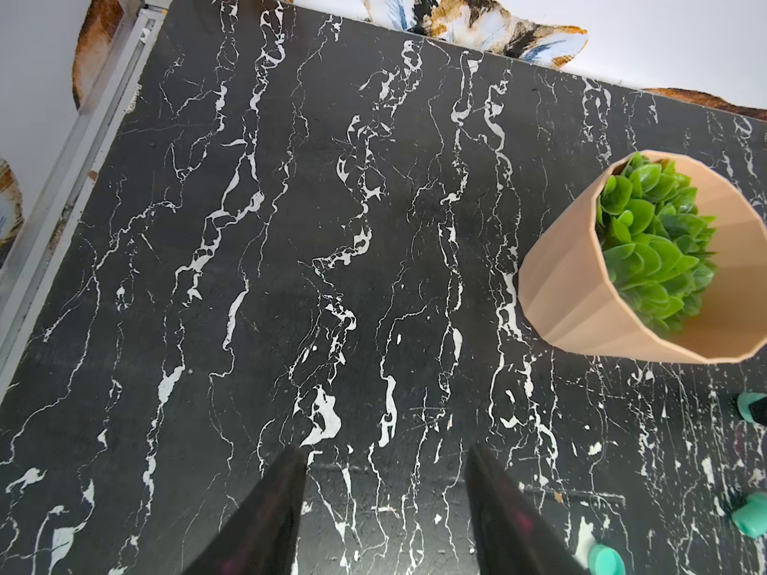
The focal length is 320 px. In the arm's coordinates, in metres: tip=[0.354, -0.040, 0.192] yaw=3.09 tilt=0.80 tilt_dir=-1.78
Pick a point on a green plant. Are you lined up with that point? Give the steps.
Green plant: at (653, 228)
Spot straight below the gripper: (354, 419)
Error right in the picture ≈ 0.171 m
Error up in the picture ≈ 0.107 m
Picture right, in the arm's axes = (cos(yaw), sin(yaw)) = (cos(3.09), sin(3.09)) = (-0.999, 0.052)
Picture up, in the arm's axes = (-sin(yaw), cos(yaw)) = (-0.052, -0.999)
Move = error right × picture right + error up × picture up = 0.171 × (-0.999, 0.052) + 0.107 × (-0.052, -0.999) = (-0.176, -0.098) m
New position = tip + move = (0.354, -0.040) + (-0.176, -0.098) = (0.178, -0.138) m
Length of the move = √((-0.176)² + (-0.098)²) = 0.201 m
Lined up (within 0.02 m)? 0.201 ≥ 0.02, so no
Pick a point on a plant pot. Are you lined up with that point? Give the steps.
Plant pot: at (576, 312)
Spot straight below the gripper: (354, 419)
Error right in the picture ≈ 0.145 m
Error up in the picture ≈ 0.067 m
Picture right, in the arm's axes = (cos(yaw), sin(yaw)) = (cos(3.09), sin(3.09)) = (-0.999, 0.052)
Picture up, in the arm's axes = (-sin(yaw), cos(yaw)) = (-0.052, -0.999)
Move = error right × picture right + error up × picture up = 0.145 × (-0.999, 0.052) + 0.067 × (-0.052, -0.999) = (-0.148, -0.059) m
New position = tip + move = (0.354, -0.040) + (-0.148, -0.059) = (0.206, -0.099) m
Length of the move = √((-0.148)² + (-0.059)²) = 0.159 m
Lined up (within 0.02 m)? 0.159 ≥ 0.02, so no
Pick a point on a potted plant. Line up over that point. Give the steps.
Potted plant: at (688, 305)
Spot straight below the gripper: (354, 419)
Error right in the picture ≈ 0.212 m
Error up in the picture ≈ 0.068 m
Picture right, in the arm's axes = (cos(yaw), sin(yaw)) = (cos(3.09), sin(3.09)) = (-0.999, 0.052)
Picture up, in the arm's axes = (-sin(yaw), cos(yaw)) = (-0.052, -0.999)
Move = error right × picture right + error up × picture up = 0.212 × (-0.999, 0.052) + 0.068 × (-0.052, -0.999) = (-0.215, -0.057) m
New position = tip + move = (0.354, -0.040) + (-0.215, -0.057) = (0.139, -0.097) m
Length of the move = √((-0.215)² + (-0.057)²) = 0.222 m
Lined up before the move (within 0.02 m)? 0.222 ≥ 0.02, so no
